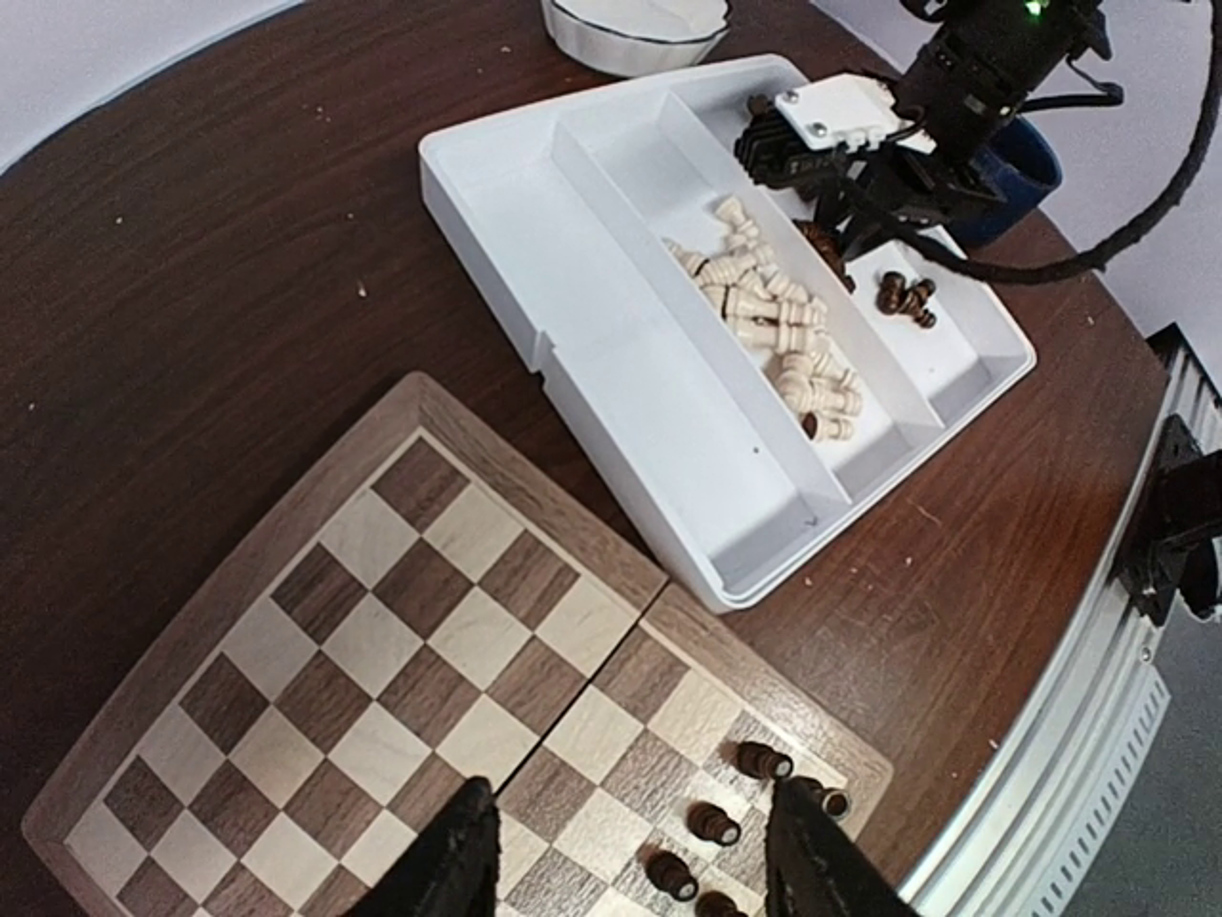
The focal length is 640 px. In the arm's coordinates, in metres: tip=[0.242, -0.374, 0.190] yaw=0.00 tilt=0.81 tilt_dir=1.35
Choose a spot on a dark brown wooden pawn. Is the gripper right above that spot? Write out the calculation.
Dark brown wooden pawn: at (760, 763)
Where the gripper would land: (548, 748)
Error right in the image ≈ 0.081 m
Error up in the image ≈ -0.007 m
Image right, in the arm's axes = (cos(yaw), sin(yaw)) = (cos(0.00), sin(0.00)) = (1.000, 0.000)
Image up, in the arm's axes = (-sin(yaw), cos(yaw)) = (0.000, 1.000)
Move = error right × image right + error up × image up = 0.081 × (1.000, 0.000) + (-0.007) × (0.000, 1.000) = (0.081, -0.007) m
Target = tip + move = (0.242, -0.374) + (0.081, -0.007) = (0.323, -0.381) m
Distance to move = √(0.081² + (-0.007)²) = 0.081 m
Lined up (within 0.02 m)? 0.081 ≥ 0.02, so no
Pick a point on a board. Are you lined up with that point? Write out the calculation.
Board: at (426, 625)
Where the gripper would land: (548, 748)
Error right in the image ≈ -0.049 m
Error up in the image ≈ 0.045 m
Image right, in the arm's axes = (cos(yaw), sin(yaw)) = (cos(0.00), sin(0.00)) = (1.000, 0.000)
Image up, in the arm's axes = (-sin(yaw), cos(yaw)) = (0.000, 1.000)
Move = error right × image right + error up × image up = -0.049 × (1.000, 0.000) + 0.045 × (0.000, 1.000) = (-0.049, 0.045) m
Target = tip + move = (0.242, -0.374) + (-0.049, 0.045) = (0.193, -0.329) m
Distance to move = √((-0.049)² + 0.045²) = 0.067 m
Lined up (within 0.02 m)? 0.067 ≥ 0.02, so no
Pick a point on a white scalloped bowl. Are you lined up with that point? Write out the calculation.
White scalloped bowl: at (617, 37)
Where the gripper would land: (548, 748)
Error right in the image ≈ 0.016 m
Error up in the image ≈ 0.400 m
Image right, in the arm's axes = (cos(yaw), sin(yaw)) = (cos(0.00), sin(0.00)) = (1.000, 0.000)
Image up, in the arm's axes = (-sin(yaw), cos(yaw)) = (0.000, 1.000)
Move = error right × image right + error up × image up = 0.016 × (1.000, 0.000) + 0.400 × (0.000, 1.000) = (0.016, 0.400) m
Target = tip + move = (0.242, -0.374) + (0.016, 0.400) = (0.258, 0.026) m
Distance to move = √(0.016² + 0.400²) = 0.400 m
Lined up (within 0.02 m)? 0.400 ≥ 0.02, so no
